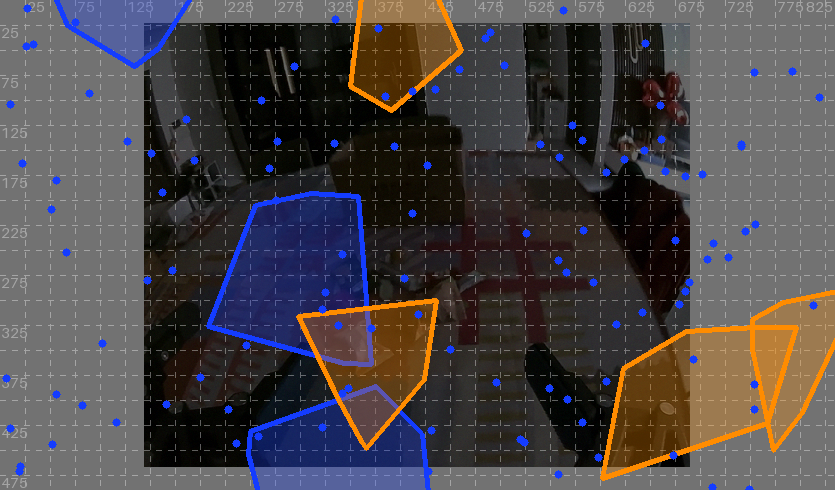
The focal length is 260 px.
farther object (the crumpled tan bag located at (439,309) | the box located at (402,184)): The box.
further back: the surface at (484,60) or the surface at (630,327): The surface at (484,60).
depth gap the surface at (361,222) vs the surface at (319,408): 26 cm.
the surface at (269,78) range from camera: 148 cm.
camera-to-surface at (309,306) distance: 37 cm.
